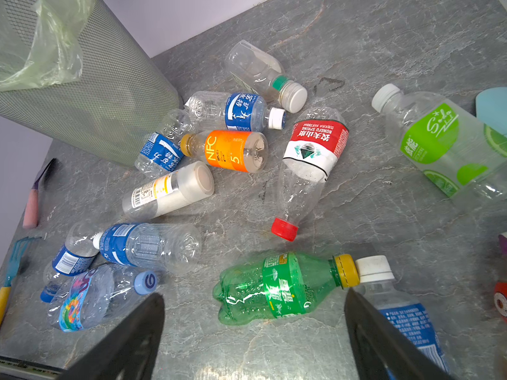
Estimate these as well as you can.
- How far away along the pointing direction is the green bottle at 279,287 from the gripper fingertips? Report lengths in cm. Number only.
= 8.9
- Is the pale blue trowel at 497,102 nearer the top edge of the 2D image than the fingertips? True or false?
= True
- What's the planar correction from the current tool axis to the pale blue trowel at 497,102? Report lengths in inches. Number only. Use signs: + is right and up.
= (+11.0, +2.2)
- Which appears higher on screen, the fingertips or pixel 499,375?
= The fingertips
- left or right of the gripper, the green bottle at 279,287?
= right
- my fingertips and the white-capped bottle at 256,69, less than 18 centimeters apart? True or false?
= False
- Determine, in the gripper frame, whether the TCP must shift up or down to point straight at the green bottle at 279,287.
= down
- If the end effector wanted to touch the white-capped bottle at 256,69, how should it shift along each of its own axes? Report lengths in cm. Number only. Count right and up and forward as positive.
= (+0.8, +8.6, +33.0)
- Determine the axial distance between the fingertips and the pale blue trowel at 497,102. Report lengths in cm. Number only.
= 19.2
